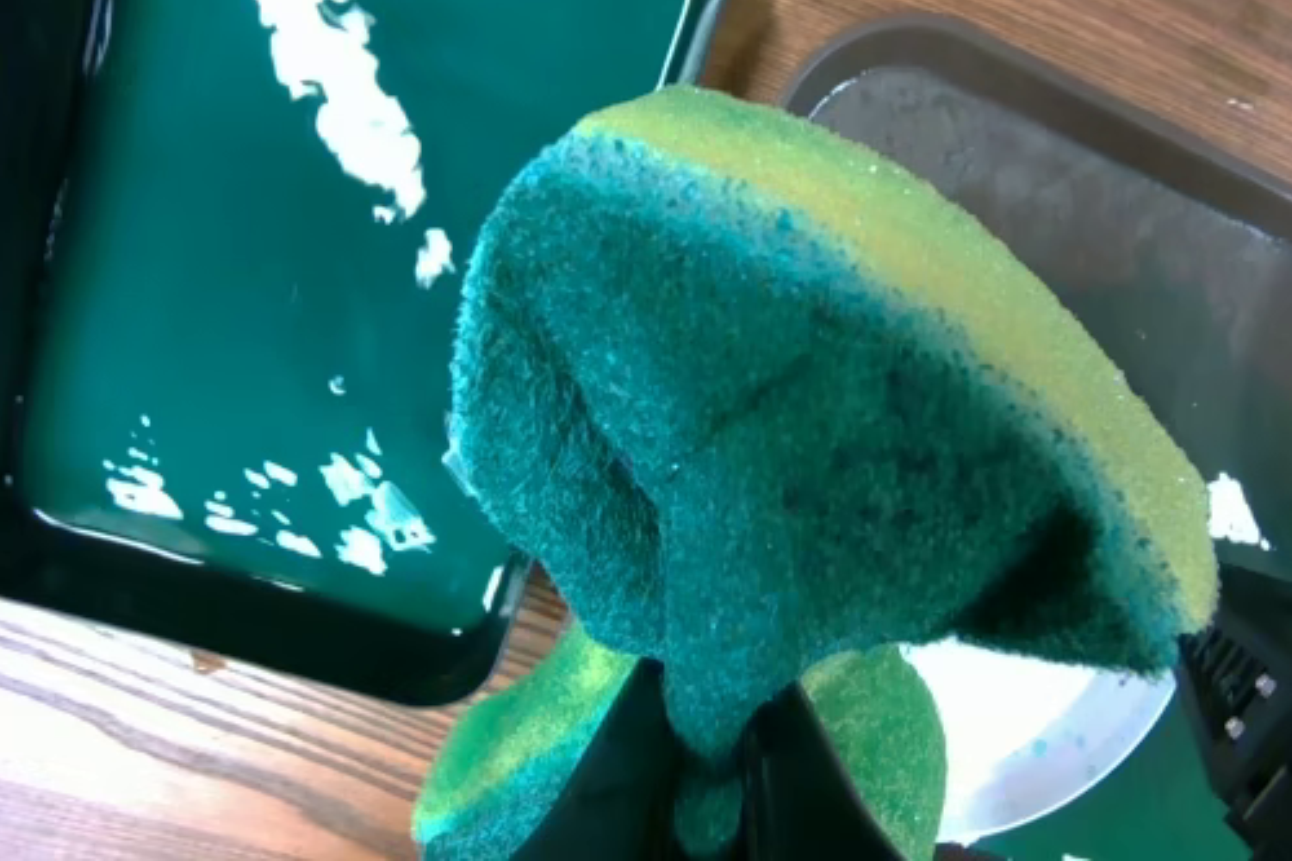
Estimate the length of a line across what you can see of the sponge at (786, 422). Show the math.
Physical size ≈ 5.4 cm
Edges: (549, 151), (976, 640)
Size in pixels = √((976 − 549)² + (640 − 151)²) = 649 px
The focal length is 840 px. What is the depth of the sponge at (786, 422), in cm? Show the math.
Depth = focal length × physical size / size in pixels = 840 × 5.4 / 649 = 7.0 cm
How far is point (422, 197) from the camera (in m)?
0.276
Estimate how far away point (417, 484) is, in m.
0.297
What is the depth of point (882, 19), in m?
0.265
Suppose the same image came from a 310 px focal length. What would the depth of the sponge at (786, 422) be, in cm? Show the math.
Depth = focal length × physical size / size in pixels = 310 × 5.4 / 649 = 2.6 cm
